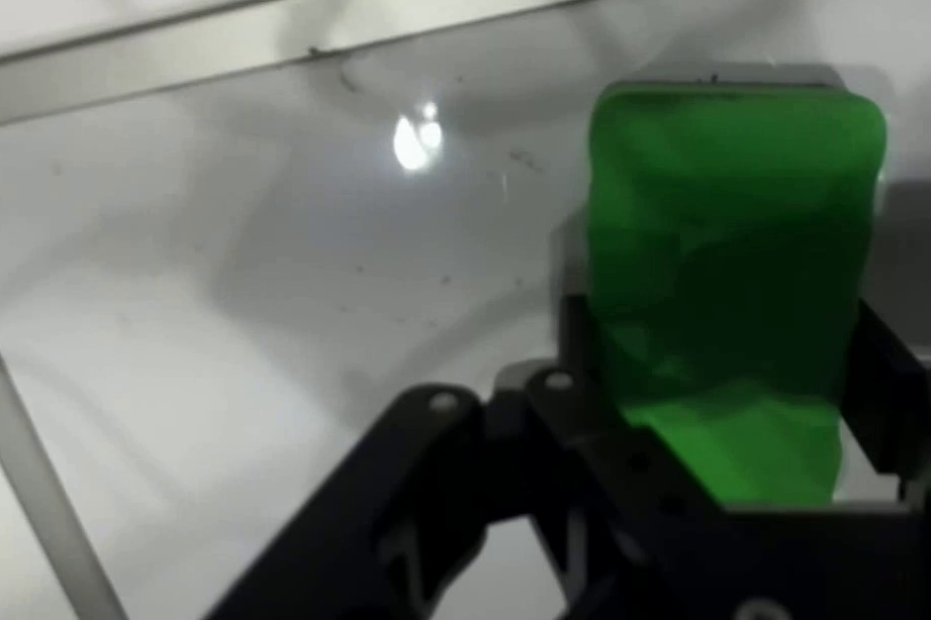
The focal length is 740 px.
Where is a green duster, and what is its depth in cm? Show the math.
Location: (729, 176)
Opposite edges: (587, 279), (859, 290)
Span in the image = √((859 - 587)² + (290 - 279)²) = 272 px
Physical span ≈ 5.4 cm
Depth = focal length × physical span / span in the image = 740 × 5.4 / 272 = 14.7 cm
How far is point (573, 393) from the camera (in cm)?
12.1
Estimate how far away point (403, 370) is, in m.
0.181
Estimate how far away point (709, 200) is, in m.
0.141
